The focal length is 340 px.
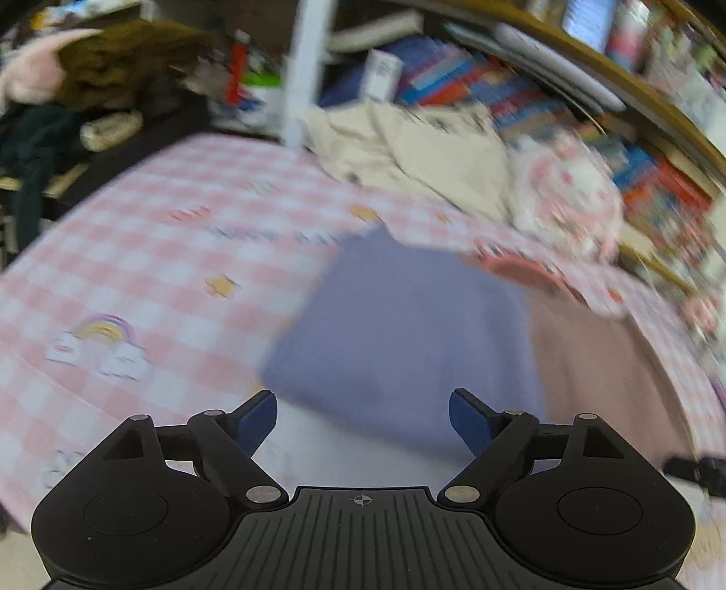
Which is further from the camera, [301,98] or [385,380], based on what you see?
[301,98]

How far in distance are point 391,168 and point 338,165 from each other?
0.251 feet

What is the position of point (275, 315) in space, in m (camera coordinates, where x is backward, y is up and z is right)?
(-0.259, -0.001, -0.069)

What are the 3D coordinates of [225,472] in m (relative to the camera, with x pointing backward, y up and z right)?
(-0.066, -0.036, -0.031)

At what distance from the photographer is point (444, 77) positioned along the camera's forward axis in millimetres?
449

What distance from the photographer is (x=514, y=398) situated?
22.0 cm

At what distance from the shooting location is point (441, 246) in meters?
0.383

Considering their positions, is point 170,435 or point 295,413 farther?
point 295,413

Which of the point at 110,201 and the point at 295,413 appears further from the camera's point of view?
the point at 110,201

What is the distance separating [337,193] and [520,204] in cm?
26.7

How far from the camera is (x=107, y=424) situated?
0.536 ft

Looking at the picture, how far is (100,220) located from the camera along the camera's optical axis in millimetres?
290

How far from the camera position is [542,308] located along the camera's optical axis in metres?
0.322

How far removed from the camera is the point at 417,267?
297 millimetres

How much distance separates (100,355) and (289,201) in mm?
270

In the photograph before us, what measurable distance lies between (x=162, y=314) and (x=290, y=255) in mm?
131

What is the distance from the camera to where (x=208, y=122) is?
1.687 ft
